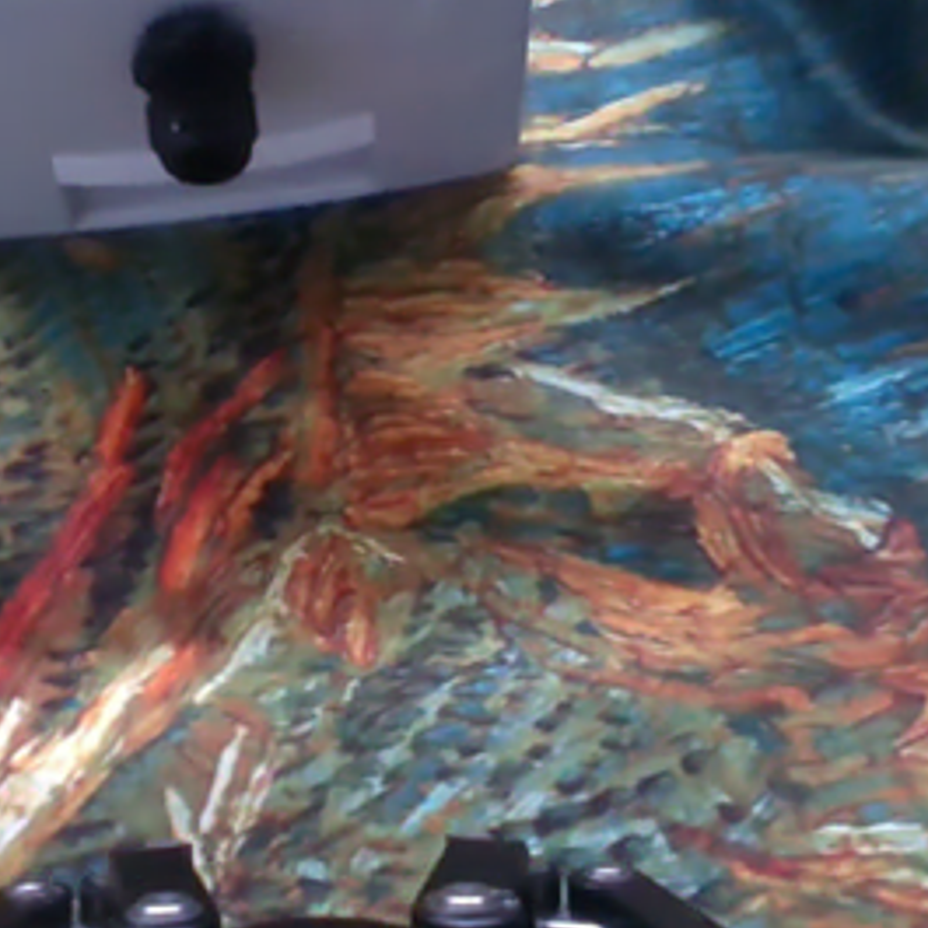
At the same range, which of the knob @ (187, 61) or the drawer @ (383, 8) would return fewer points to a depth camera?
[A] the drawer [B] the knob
B
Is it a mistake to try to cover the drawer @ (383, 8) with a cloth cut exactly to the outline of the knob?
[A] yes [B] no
A
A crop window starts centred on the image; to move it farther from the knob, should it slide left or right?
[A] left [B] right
B
